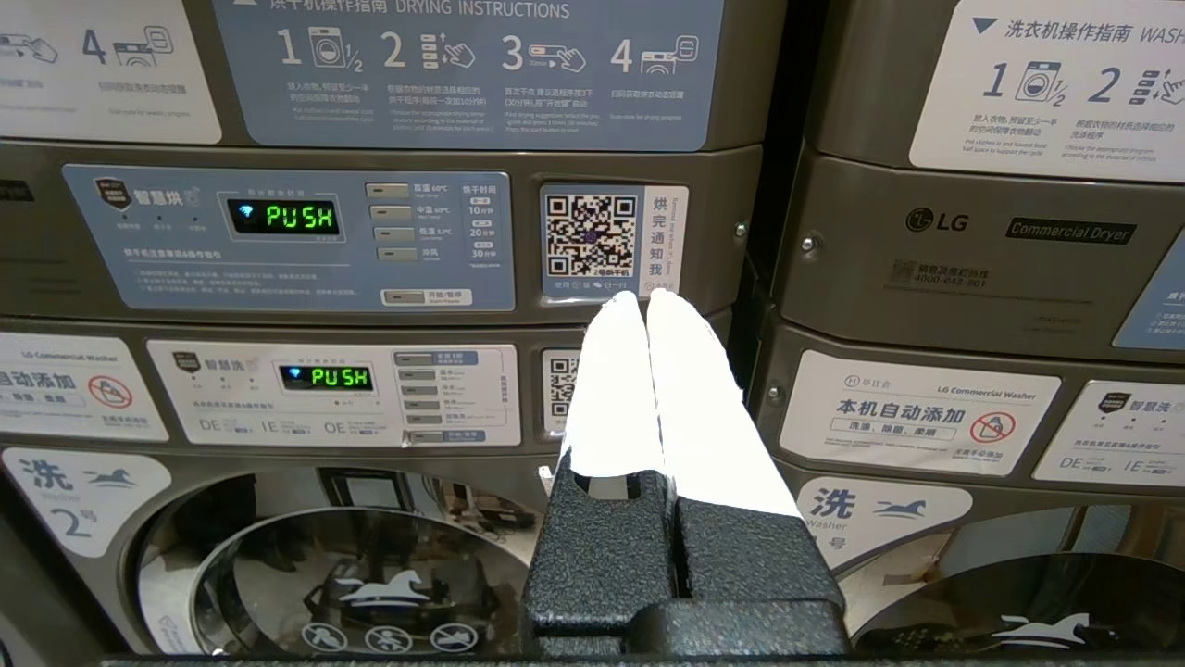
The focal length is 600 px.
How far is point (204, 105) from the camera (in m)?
0.355
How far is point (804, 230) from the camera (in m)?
0.425
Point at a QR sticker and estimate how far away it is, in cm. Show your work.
Location: (590, 219)
Edges: (546, 235), (636, 235)
Size in pixels = 636 - 546 = 90 px
True size: about 6.2 cm
Depth = focal length * true size / size in pixels = 600 * 6.2 / 90 = 41.3 cm
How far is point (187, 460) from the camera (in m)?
0.515
